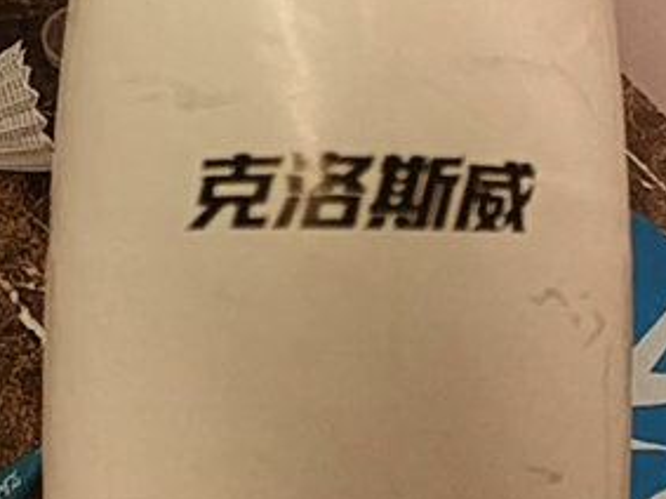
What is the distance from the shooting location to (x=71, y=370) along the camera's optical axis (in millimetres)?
68

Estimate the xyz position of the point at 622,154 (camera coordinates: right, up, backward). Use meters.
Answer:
(0.028, 0.009, -0.074)

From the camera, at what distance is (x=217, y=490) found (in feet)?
0.199

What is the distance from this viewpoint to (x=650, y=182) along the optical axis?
0.538 meters

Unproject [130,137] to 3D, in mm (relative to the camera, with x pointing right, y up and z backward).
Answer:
(-17, 9, -64)

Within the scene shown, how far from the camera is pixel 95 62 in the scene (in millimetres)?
68

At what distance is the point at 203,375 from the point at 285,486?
0.011 meters

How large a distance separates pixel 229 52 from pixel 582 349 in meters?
0.038

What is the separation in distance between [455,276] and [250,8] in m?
0.026

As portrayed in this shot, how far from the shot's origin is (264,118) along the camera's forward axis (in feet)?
0.198

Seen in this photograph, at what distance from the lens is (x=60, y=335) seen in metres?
0.071

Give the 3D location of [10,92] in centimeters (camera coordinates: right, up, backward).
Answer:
(-14.5, 6.9, -33.8)

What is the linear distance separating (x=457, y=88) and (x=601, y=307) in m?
0.024

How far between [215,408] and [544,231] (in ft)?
0.098

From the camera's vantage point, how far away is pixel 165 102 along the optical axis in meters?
0.063

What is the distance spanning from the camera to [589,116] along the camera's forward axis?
0.069 meters

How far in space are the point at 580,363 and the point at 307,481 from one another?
25mm

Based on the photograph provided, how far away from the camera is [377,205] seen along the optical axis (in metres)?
0.060
